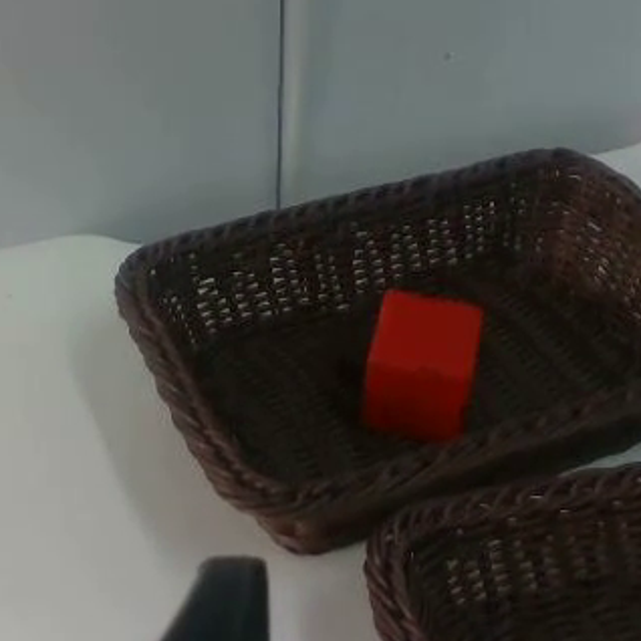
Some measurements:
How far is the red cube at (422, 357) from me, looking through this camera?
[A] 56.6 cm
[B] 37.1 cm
[A]

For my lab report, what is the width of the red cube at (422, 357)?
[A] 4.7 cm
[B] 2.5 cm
[A]

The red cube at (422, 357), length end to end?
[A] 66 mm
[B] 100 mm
[A]

